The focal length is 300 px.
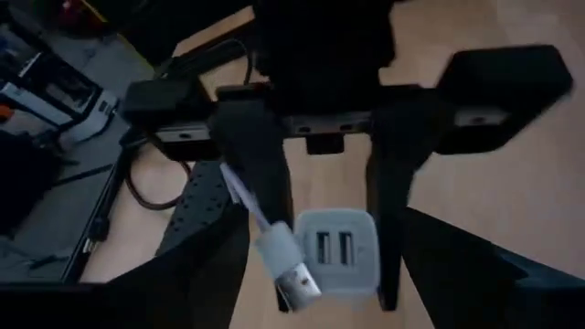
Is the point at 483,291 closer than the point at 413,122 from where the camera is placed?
Yes

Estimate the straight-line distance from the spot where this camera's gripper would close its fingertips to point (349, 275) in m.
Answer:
0.022

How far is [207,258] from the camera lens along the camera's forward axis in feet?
0.221

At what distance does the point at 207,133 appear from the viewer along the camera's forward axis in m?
0.136

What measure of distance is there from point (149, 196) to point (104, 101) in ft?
9.792

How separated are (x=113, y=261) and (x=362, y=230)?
45.4 cm

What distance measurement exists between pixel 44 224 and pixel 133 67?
67.79 inches

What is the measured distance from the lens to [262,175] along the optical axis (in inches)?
4.60

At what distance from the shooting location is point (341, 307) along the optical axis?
0.844 ft

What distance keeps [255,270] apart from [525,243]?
0.241 meters

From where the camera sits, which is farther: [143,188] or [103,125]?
[103,125]

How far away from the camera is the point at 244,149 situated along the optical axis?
0.115 metres

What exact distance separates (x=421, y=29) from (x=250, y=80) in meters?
0.267

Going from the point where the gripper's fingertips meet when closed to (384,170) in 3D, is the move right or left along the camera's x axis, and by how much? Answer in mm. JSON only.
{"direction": "right", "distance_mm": 25}

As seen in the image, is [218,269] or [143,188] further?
[143,188]

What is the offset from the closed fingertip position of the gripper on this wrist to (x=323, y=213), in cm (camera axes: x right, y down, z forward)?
(0.1, -0.1, 0.8)

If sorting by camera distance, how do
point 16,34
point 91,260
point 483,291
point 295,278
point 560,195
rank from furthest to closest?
point 16,34, point 91,260, point 560,195, point 295,278, point 483,291

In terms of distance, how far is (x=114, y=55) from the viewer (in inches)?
141.39

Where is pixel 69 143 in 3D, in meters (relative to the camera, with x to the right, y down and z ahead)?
(-2.318, -0.248, 3.007)

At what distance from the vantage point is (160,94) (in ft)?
0.410

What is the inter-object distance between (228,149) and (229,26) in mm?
612

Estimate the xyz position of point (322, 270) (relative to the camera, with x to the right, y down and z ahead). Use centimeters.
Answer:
(1.0, 3.8, 10.9)

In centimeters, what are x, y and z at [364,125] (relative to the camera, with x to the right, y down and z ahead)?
(3.1, -1.9, 13.4)

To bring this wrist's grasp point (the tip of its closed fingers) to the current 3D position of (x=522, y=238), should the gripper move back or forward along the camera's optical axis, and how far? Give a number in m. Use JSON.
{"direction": "forward", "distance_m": 0.109}

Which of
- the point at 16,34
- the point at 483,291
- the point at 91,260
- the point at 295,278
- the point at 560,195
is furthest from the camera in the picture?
the point at 16,34

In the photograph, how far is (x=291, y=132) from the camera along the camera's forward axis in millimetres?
130

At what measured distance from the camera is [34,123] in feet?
9.138
